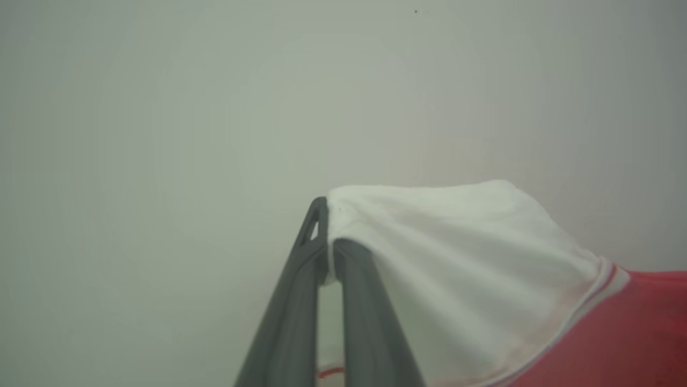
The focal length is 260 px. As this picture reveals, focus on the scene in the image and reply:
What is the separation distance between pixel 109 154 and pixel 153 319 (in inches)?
6.54

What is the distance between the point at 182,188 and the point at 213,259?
7.2 centimetres

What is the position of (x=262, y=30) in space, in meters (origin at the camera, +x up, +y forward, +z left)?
(0.157, 0.266, 0.081)

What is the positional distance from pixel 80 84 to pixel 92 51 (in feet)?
0.112

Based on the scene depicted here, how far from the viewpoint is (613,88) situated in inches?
11.66

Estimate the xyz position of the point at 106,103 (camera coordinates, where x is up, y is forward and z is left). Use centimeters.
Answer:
(8.1, 25.4, 23.6)

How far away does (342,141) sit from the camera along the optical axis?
0.235 metres

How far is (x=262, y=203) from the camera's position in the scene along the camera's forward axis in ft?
0.793

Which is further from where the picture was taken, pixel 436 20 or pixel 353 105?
pixel 436 20

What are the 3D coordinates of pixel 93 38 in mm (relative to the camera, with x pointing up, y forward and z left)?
(146, 250, 249)

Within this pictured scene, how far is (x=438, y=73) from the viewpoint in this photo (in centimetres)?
23.9

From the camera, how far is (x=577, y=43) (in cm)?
24.2

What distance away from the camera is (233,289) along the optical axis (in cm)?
25.5

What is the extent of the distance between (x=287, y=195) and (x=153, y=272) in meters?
0.147

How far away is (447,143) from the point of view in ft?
0.771

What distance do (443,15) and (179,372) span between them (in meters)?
0.470

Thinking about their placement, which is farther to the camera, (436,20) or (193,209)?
(436,20)

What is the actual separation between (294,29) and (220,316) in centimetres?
30.7

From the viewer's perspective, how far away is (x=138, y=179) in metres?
0.238

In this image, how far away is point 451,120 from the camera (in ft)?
0.764
